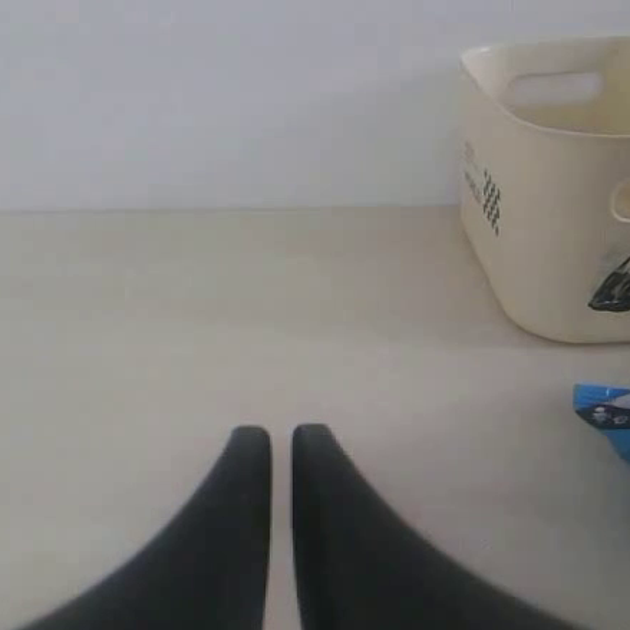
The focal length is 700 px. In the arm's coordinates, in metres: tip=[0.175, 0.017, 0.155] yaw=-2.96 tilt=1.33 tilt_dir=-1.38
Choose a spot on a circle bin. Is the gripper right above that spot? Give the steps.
Circle bin: at (603, 171)
Spot straight below the gripper: below the image
Error right in the image ≈ 0.164 m
Error up in the image ≈ 0.272 m
Image right, in the arm's axes = (cos(yaw), sin(yaw)) = (cos(-2.96), sin(-2.96)) = (-0.984, -0.181)
Image up, in the arm's axes = (-sin(yaw), cos(yaw)) = (0.181, -0.984)
Move = error right × image right + error up × image up = 0.164 × (-0.984, -0.181) + 0.272 × (0.181, -0.984) = (-0.112, -0.297) m
Target = tip + move = (0.175, 0.017) + (-0.112, -0.297) = (0.063, -0.280) m
Length of the move = √((-0.112)² + (-0.297)²) = 0.317 m
Lined up (within 0.02 m)? 0.317 ≥ 0.02, so no
